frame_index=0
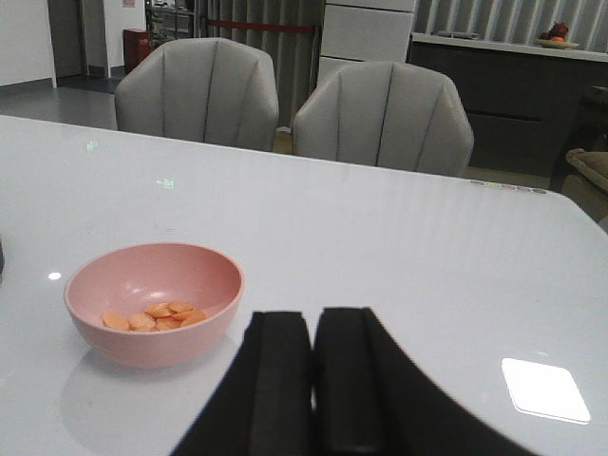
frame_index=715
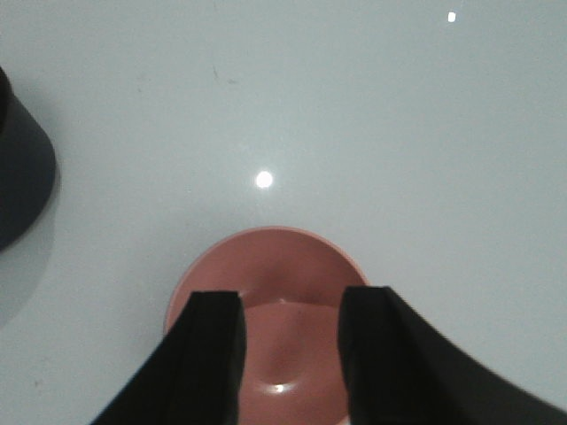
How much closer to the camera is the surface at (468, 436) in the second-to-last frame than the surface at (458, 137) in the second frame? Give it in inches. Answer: 13.2 in.
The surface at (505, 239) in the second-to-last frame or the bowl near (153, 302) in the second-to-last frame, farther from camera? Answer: The surface at (505, 239) in the second-to-last frame.
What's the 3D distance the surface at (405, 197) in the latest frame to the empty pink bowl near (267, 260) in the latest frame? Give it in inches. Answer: 5.5 in.
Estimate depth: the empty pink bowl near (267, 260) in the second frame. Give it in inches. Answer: 12.4 in.
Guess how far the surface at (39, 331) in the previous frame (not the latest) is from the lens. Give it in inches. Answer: 15.4 in.
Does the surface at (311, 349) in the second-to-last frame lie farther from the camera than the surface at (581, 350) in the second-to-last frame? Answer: No.
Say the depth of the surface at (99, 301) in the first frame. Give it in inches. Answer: 15.4 in.
